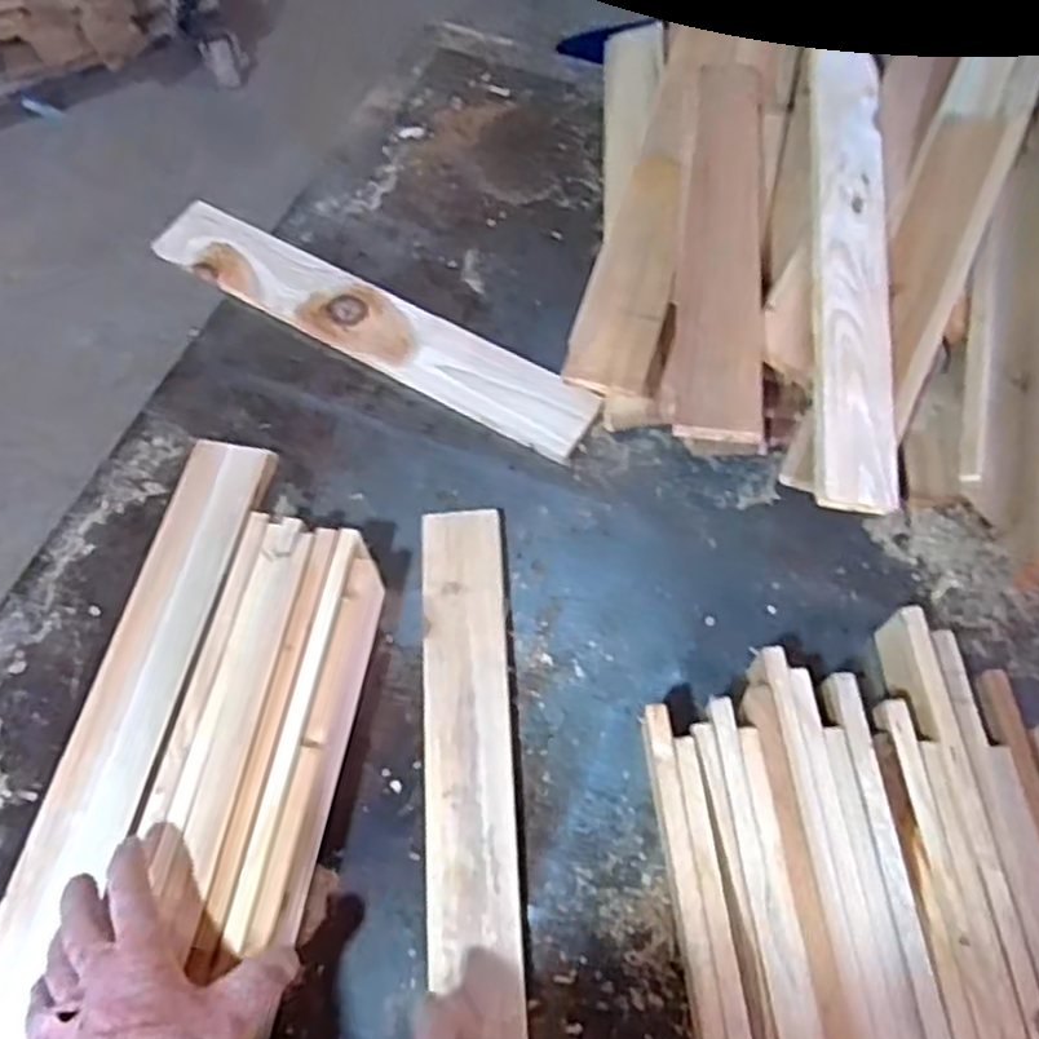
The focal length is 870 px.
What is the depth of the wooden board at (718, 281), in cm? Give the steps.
Edge pixels: (713, 66), (711, 453)
True span ≈ 30.2 cm
Span in pixels = √((713 − 711)² + (453 − 66)²) = 387 px
Distance from the camera = focal length × true span ÷ span in pixels = 870 × 30.2 ÷ 387 = 67.9 cm
